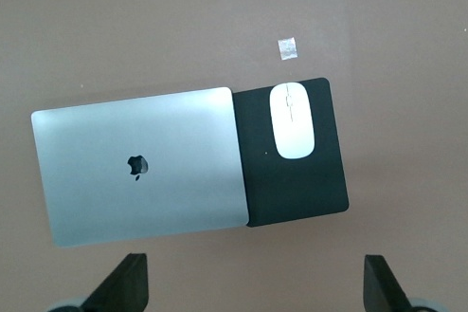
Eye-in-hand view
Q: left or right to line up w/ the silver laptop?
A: left
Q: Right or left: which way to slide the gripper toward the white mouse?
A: right
